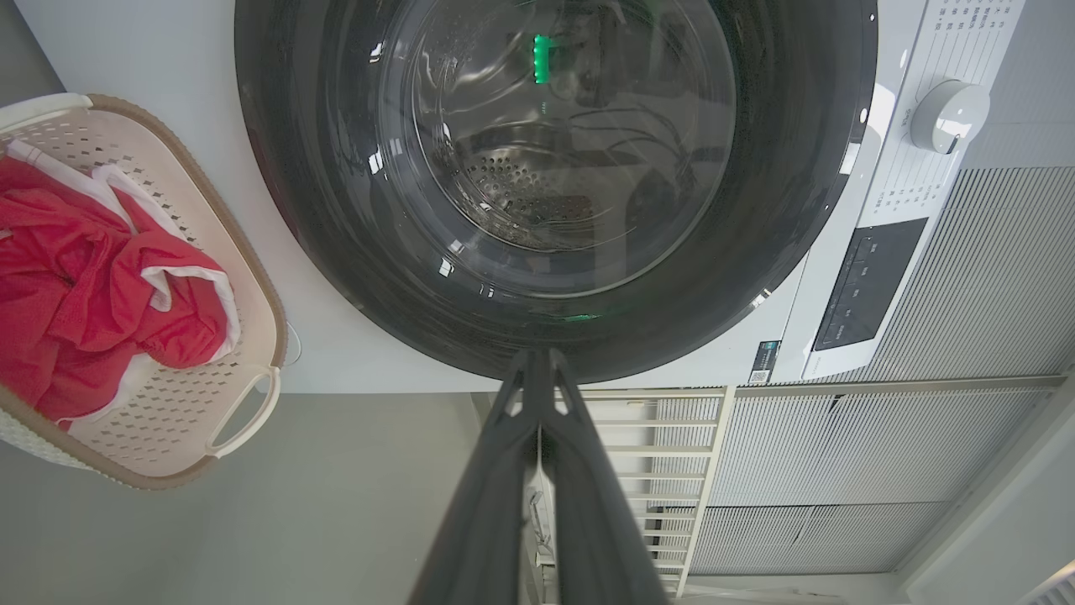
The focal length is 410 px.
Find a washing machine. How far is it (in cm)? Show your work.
Pixel: (625, 181)
Edges: (271, 195), (946, 195)
Size in pixels = 946 - 271 = 675 px
Real size ~ 61.3 cm
Depth = focal length * real size / size in pixels = 410 * 61.3 / 675 = 37.2 cm
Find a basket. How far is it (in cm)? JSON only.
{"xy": [151, 444], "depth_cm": 34.8}
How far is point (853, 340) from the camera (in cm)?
46.2
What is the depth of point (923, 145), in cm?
33.1
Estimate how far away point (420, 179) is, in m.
0.40
